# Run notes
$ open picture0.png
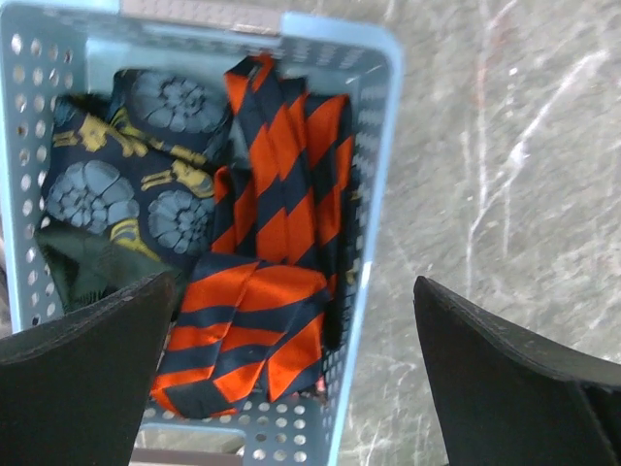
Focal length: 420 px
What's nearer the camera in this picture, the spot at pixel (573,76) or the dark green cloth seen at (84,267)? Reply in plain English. The nearer to the camera, of the spot at pixel (573,76) and the dark green cloth seen at (84,267), is the dark green cloth seen at (84,267).
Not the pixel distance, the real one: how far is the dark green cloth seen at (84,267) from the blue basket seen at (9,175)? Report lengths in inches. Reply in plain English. The dark green cloth seen at (84,267) and the blue basket seen at (9,175) are 2.7 inches apart.
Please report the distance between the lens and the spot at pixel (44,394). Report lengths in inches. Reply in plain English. The picture puts the spot at pixel (44,394) at a depth of 3.1 inches.
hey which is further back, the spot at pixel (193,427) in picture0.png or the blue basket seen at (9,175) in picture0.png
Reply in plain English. For the spot at pixel (193,427) in picture0.png versus the blue basket seen at (9,175) in picture0.png, the deeper object is the spot at pixel (193,427) in picture0.png.
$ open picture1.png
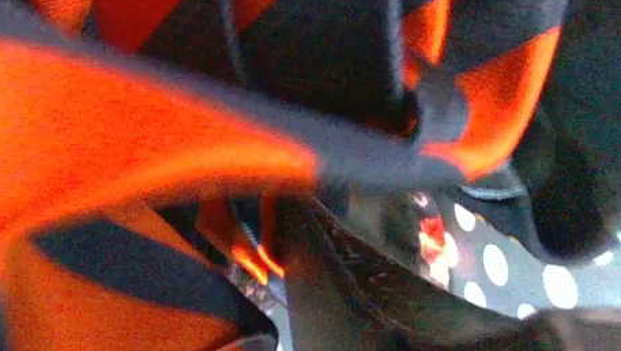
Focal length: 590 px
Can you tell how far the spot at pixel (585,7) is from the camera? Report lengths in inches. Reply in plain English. The spot at pixel (585,7) has a depth from the camera of 3.5 inches.
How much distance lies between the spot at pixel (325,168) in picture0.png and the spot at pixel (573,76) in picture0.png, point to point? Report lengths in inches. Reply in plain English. Between the spot at pixel (325,168) in picture0.png and the spot at pixel (573,76) in picture0.png, the distance is 7.8 inches.
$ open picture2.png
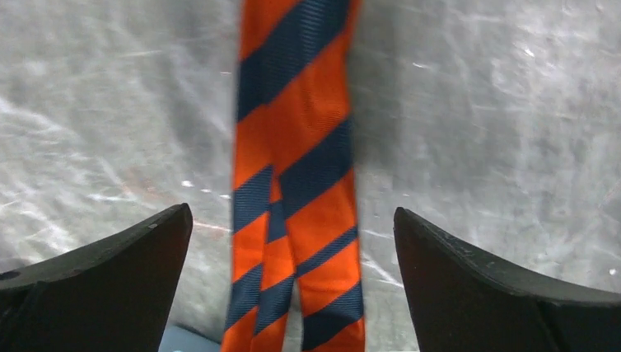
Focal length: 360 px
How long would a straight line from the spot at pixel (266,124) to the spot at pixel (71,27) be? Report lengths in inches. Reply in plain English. Between the spot at pixel (266,124) and the spot at pixel (71,27), the distance is 3.8 inches.
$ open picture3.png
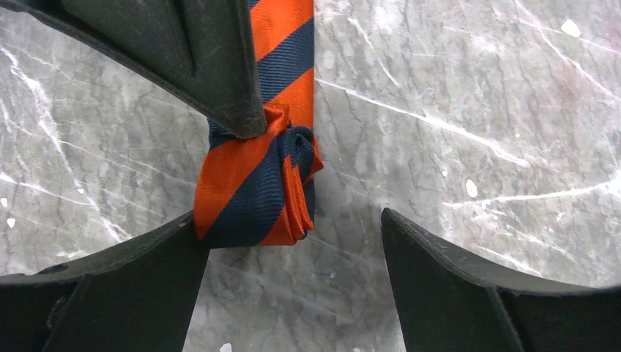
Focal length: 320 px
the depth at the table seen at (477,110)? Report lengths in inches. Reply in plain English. The table seen at (477,110) sits 6.4 inches from the camera.
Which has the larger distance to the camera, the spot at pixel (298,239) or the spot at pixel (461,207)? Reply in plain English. Out of the spot at pixel (298,239) and the spot at pixel (461,207), the one further from the camera is the spot at pixel (461,207).
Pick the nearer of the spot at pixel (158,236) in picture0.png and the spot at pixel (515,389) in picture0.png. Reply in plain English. From the camera's viewpoint, the closer of the spot at pixel (158,236) in picture0.png and the spot at pixel (515,389) in picture0.png is the spot at pixel (515,389) in picture0.png.
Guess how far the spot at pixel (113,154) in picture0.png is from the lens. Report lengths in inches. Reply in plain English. The spot at pixel (113,154) in picture0.png is at a depth of 9.3 inches.
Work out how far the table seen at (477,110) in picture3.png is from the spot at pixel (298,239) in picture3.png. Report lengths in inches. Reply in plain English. A straight line from the table seen at (477,110) in picture3.png to the spot at pixel (298,239) in picture3.png would be 4.6 inches long.
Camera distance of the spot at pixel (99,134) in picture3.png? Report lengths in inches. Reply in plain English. Measured from the camera, the spot at pixel (99,134) in picture3.png is 6.2 inches away.
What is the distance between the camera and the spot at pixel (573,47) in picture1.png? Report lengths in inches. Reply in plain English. The spot at pixel (573,47) in picture1.png sits 3.7 inches from the camera.
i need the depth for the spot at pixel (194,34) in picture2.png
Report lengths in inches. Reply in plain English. The camera sees the spot at pixel (194,34) in picture2.png at a depth of 5.7 inches.
